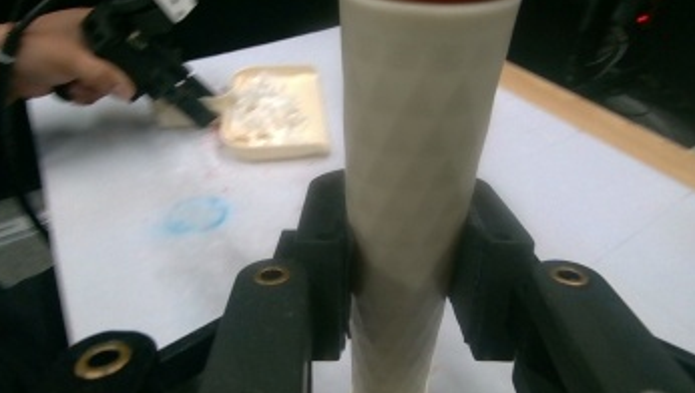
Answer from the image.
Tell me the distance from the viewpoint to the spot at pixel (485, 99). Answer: 2.6 inches
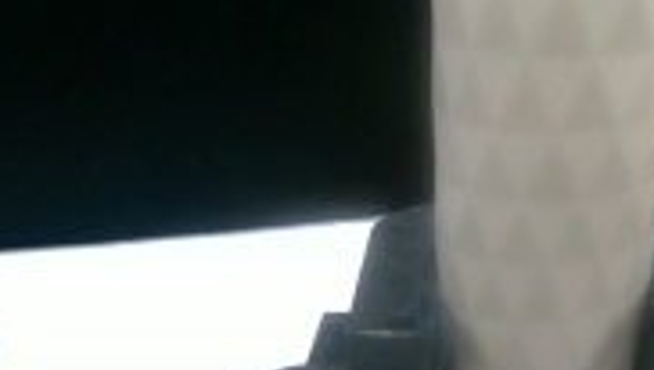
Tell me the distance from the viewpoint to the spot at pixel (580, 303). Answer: 2.9 inches
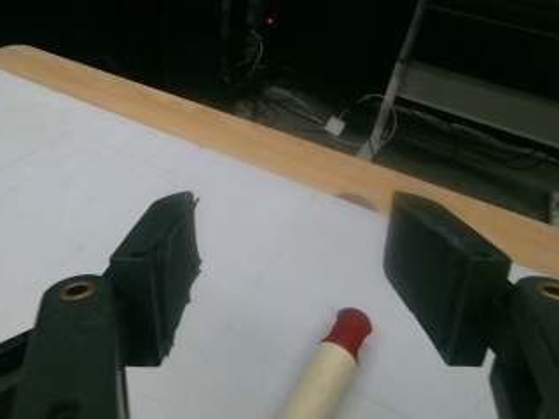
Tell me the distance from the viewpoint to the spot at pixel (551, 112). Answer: 51.8 inches
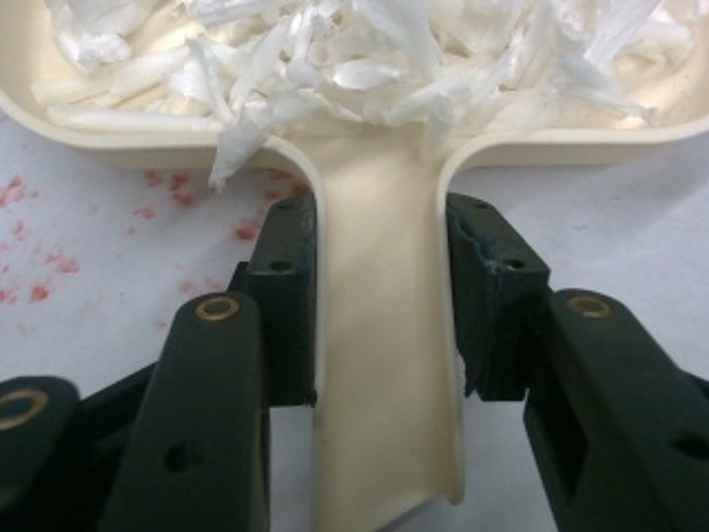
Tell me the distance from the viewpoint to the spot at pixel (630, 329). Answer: 2.6 inches
